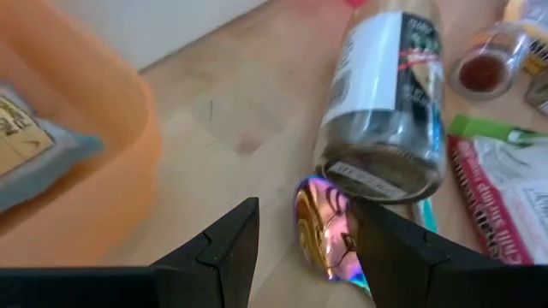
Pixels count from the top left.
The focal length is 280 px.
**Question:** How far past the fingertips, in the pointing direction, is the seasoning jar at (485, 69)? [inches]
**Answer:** 4.3 inches

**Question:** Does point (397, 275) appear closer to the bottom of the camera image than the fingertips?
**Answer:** yes

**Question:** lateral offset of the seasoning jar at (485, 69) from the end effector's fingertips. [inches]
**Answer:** 5.5 inches right

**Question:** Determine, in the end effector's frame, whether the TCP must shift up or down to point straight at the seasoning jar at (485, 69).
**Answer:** up

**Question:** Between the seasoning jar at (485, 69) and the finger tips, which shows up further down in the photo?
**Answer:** the finger tips

